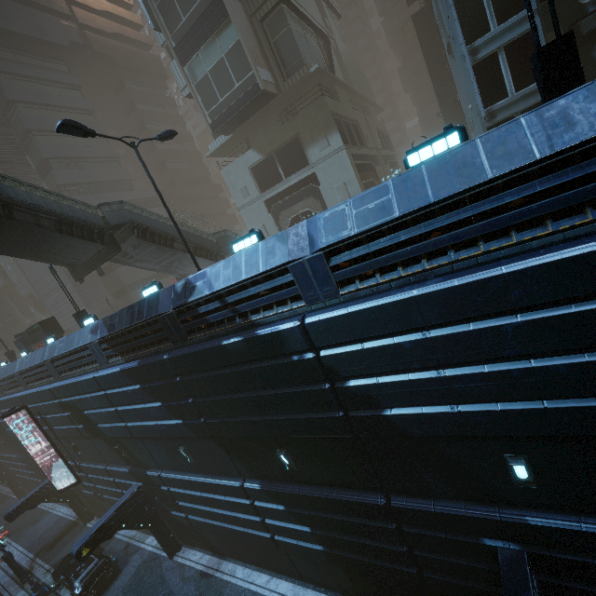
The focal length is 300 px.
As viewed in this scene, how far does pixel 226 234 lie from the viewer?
2191 centimetres

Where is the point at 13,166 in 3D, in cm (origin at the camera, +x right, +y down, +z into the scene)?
(-3033, -1405, 3177)

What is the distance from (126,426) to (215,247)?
11.8 meters

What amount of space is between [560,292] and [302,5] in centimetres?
3094

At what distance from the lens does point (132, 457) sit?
1628 cm

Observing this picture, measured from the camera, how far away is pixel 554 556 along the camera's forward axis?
683 cm

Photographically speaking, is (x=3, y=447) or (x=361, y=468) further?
(x=3, y=447)

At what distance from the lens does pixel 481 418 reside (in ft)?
20.6

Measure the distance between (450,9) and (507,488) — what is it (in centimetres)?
1958

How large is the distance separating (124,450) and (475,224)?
1944 centimetres

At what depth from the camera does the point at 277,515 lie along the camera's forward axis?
1151cm

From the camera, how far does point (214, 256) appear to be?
20.6 meters

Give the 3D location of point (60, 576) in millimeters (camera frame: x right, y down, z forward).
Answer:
(-14875, 17505, 18703)

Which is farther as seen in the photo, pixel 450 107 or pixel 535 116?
pixel 450 107

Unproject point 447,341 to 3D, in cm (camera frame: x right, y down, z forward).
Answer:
(300, 87, 597)

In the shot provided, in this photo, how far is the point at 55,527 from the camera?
25.6 metres

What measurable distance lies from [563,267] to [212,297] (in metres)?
8.08

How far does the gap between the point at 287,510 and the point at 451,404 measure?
26.5 feet

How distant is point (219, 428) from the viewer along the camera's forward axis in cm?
1093

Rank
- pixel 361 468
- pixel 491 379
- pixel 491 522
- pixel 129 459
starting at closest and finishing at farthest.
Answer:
pixel 491 379 < pixel 491 522 < pixel 361 468 < pixel 129 459

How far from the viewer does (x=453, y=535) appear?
800cm

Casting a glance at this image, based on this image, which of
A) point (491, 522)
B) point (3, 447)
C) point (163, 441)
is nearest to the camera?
point (491, 522)

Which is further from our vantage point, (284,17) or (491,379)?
(284,17)
